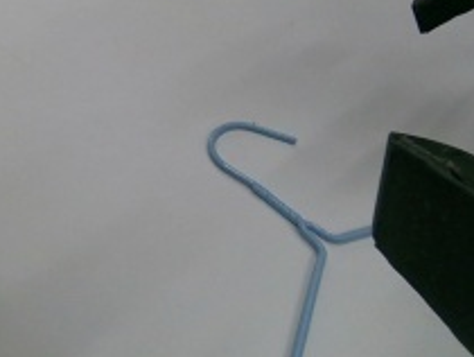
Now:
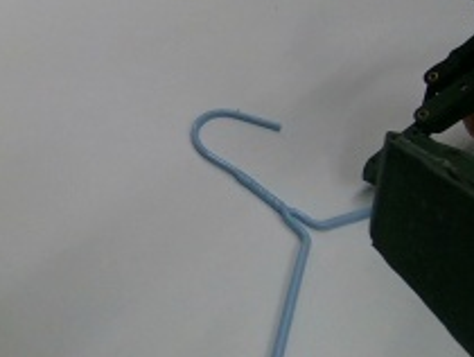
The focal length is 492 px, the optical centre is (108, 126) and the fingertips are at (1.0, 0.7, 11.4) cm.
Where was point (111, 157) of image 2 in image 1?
[127, 166]
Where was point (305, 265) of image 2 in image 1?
[321, 277]
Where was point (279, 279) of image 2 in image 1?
[295, 291]
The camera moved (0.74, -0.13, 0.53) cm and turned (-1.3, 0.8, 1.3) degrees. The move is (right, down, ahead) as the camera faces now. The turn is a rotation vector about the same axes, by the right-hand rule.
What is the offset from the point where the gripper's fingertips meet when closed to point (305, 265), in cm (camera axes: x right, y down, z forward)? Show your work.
Same point in image 1: (321, 277)
Lens distortion: small
Corrected for the turn = (321, 277) rotated by (1.3, -0.8, -1.3) degrees = (315, 259)
Shift in x = 315 − 305 = 10 px
Pixels from centre = 315 − 108 = 207 px
Depth = (focal length × move right − pixels from centre × move ahead) ÷ shift = (492 × 0.74 − 207 × 0.53) ÷ 10 = (364.08 − 109.71) ÷ 10 = 254.37 ÷ 10 = 25.4 cm
Right of the camera = (x − centre x) × depth ÷ focal length = (305 − 108) × 25.4 ÷ 492 = 10.2 cm
Down from the camera = (y − centre y) × depth ÷ focal length = (265 − 126) × 25.4 ÷ 492 = 7.2 cm
From the fingertips = (right, down, depth) − fingertips = (10.2, 7.2, 25.4) − (1.0, 0.7, 11.4) = (9.2, 6.5, 14.0) cm
Between the fingers? no
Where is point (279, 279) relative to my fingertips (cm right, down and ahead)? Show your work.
Same point in image 1: (295, 291)
Lens distortion: small, but the shift is too small to rely on once the turn is undone
Estimated depth ≈ 24.7 cm
Right of the camera = (x − centre x) × depth ÷ focal length = (279 − 108) × 24.7 ÷ 492 = 8.6 cm
Down from the camera = (y − centre y) × depth ÷ focal length = (279 − 126) × 24.7 ÷ 492 = 7.7 cm
From the fingertips = (right, down, depth) − fingertips = (8.6, 7.7, 24.7) − (1.0, 0.7, 11.4) = (7.6, 7.0, 13.3) cm
Between the fingers? no
